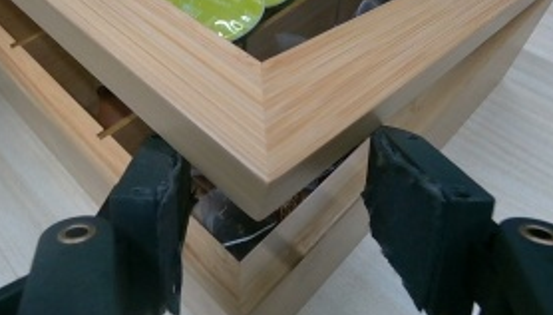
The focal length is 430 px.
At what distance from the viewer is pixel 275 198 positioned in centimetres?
7.9

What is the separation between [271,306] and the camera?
12.6cm

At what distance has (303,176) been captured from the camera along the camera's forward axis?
84 millimetres

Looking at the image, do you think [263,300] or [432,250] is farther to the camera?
[263,300]

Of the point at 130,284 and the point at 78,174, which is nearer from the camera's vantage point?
the point at 130,284

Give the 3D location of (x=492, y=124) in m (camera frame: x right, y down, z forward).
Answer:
(0.123, -0.019, 0.257)

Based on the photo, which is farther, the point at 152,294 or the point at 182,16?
the point at 182,16

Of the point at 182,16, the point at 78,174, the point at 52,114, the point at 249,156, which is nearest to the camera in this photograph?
the point at 249,156

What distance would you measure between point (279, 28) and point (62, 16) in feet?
0.377

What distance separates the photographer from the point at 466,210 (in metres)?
0.071

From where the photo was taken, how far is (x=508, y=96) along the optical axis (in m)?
0.270

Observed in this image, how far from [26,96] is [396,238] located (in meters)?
0.151

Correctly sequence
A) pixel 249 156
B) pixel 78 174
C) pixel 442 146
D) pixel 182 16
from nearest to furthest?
pixel 249 156, pixel 182 16, pixel 78 174, pixel 442 146

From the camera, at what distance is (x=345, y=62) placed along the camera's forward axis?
10.1cm

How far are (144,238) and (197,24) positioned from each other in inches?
2.19

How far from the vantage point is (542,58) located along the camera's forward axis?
29.1 cm

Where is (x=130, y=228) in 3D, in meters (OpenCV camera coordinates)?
(-0.024, 0.011, 0.069)

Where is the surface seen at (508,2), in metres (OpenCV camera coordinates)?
(0.082, -0.055, 0.157)

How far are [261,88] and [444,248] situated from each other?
45mm

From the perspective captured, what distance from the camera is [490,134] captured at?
253 mm

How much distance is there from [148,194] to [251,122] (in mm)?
24

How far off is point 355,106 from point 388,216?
0.075 feet

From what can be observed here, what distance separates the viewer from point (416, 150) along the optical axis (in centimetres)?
8.5
